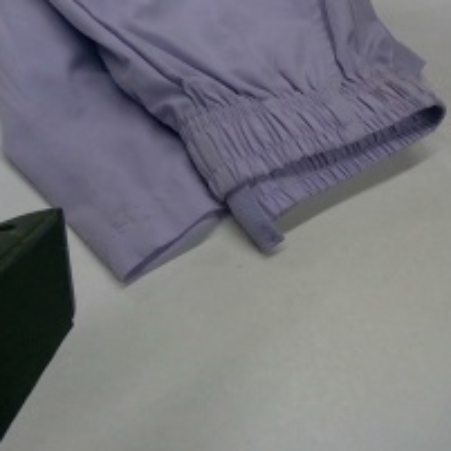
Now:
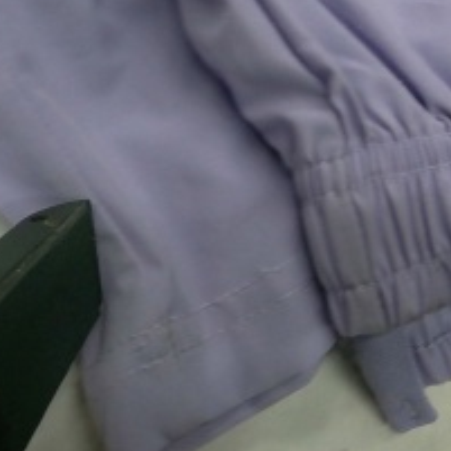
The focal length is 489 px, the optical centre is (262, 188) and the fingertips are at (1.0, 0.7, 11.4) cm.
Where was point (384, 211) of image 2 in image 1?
[223, 135]
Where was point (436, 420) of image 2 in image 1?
[284, 242]
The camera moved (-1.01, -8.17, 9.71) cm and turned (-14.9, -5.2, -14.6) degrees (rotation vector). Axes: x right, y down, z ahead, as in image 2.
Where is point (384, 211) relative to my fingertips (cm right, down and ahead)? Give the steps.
Same point in image 1: (223, 135)
Lens distortion: small
Corrected for the turn = (223, 135) rotated by (14.9, 5.2, 14.6) degrees = (299, -2)
Disparity in y = -2 - 211 = -213 px
Pixels from centre = -2 - 188 = -190 px
Depth = (focal length · move down - pixels from centre · move ahead) / disparity = (489 · (-8.17) - (-190) · 9.71) / (-213) = (-3995.13 - (-1844.9)) / (-213) = -2150.23 / (-213) = 10.1 cm
Right of the camera = (x - centre x) · depth / focal length = (384 - 262) · 10.1 / 489 = 2.5 cm
Down from the camera = (y - centre y) · depth / focal length = (211 - 188) · 10.1 / 489 = 0.5 cm
Offset = (right, down, depth) - fingertips = (2.5, 0.5, 10.1) - (1.0, 0.7, 11.4) = (1.5, -0.2, -1.3) cm
Between the fingers? yes
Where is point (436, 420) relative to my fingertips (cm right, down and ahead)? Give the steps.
Same point in image 1: (284, 242)
Lens distortion: small
Corrected for the turn = (284, 242) rotated by (14.9, 5.2, 14.6) degrees = (330, 125)
Disparity in y = 125 - 420 = -295 px
Pixels from centre = 125 - 188 = -63 px
Depth = (focal length · move down - pixels from centre · move ahead) / disparity = (489 · (-8.17) - (-63) · 9.71) / (-295) = (-3995.13 - (-611.73)) / (-295) = -3383.4 / (-295) = 11.5 cm
Right of the camera = (x - centre x) · depth / focal length = (436 - 262) · 11.5 / 489 = 4.1 cm
Down from the camera = (y - centre y) · depth / focal length = (420 - 188) · 11.5 / 489 = 5.5 cm
Offset = (right, down, depth) - fingertips = (4.1, 5.5, 11.5) - (1.0, 0.7, 11.4) = (3.1, 4.8, 0.1) cm
Between the fingers? no
